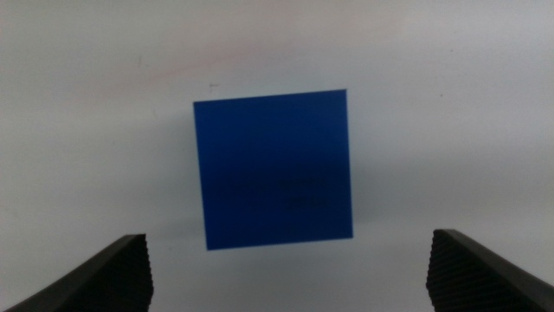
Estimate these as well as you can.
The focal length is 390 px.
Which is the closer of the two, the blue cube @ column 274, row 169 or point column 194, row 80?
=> The blue cube @ column 274, row 169
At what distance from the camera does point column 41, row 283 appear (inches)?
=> 7.0 in
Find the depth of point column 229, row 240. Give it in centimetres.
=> 13.2 cm
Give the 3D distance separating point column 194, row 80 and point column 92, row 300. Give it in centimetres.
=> 10.5 cm
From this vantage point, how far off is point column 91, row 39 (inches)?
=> 6.6 in
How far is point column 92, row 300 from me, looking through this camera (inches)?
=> 3.4 in
